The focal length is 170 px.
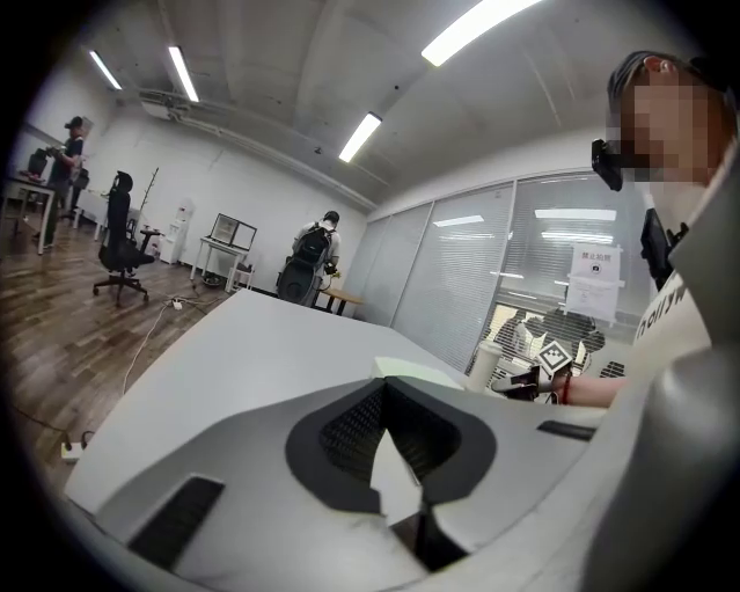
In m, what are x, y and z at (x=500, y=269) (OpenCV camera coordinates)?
(1.027, -0.206, 1.163)

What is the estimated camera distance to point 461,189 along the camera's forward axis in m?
1.721

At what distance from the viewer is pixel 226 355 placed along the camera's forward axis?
295mm

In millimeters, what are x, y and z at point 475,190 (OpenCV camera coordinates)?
(1161, -1173, 1566)

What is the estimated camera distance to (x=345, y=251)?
3.960 metres

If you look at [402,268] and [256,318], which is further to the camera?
[402,268]

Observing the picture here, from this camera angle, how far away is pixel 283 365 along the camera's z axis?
36.2cm

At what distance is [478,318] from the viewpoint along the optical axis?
1.220 meters

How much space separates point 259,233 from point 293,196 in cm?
106.4

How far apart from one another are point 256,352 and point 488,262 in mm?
1610

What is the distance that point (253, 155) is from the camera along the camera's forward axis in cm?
269.1

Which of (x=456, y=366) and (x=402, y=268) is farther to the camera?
(x=402, y=268)

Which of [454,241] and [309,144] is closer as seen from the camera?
[454,241]

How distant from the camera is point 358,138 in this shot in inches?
76.68

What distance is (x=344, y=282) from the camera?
155.54 inches

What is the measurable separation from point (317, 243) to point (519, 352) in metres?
1.927

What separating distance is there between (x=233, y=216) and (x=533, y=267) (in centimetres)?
454.7

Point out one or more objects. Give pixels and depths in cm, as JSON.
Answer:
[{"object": "folder", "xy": [415, 371], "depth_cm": 45.1}]
